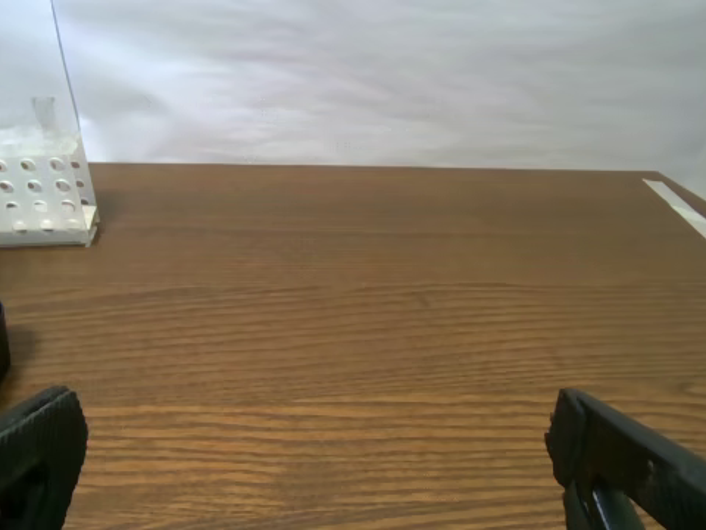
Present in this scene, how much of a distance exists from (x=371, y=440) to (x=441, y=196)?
36.0 cm

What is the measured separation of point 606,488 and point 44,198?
0.446 metres

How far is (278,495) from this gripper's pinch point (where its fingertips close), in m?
0.183

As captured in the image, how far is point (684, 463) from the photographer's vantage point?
7.0 cm

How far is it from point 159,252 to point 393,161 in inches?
13.34

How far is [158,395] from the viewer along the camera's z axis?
0.968 ft

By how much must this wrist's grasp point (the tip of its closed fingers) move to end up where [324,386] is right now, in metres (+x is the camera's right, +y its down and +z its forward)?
(-0.013, 0.051, 0.221)

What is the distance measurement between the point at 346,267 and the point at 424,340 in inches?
4.23

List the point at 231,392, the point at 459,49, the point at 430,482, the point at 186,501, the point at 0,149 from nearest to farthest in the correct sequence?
the point at 186,501, the point at 430,482, the point at 231,392, the point at 0,149, the point at 459,49

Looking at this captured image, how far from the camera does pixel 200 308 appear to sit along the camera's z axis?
369 mm

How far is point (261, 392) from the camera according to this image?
1.007ft

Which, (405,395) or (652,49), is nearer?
(405,395)

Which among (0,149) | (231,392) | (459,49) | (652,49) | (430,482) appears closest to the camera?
(430,482)

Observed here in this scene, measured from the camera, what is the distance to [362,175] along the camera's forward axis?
609 mm

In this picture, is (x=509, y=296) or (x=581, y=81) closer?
(x=509, y=296)

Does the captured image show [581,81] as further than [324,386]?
Yes

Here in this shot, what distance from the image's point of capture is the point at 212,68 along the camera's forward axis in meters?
0.539

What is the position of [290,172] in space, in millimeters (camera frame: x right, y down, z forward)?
(-79, -115, 597)

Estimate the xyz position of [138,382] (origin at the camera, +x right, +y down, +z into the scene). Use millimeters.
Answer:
(-139, 76, 302)

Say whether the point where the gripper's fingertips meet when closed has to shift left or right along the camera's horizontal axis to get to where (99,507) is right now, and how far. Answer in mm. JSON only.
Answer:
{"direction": "left", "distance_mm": 122}

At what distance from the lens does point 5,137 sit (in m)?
0.382

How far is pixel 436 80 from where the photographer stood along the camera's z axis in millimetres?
591

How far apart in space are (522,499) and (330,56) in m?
0.482

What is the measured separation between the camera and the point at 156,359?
319mm

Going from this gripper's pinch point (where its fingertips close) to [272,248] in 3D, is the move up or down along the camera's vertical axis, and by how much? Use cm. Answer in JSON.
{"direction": "up", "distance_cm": 4.6}

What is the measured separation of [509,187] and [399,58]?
0.688ft

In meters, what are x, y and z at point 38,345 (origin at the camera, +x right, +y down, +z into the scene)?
(-0.219, 0.056, 0.317)
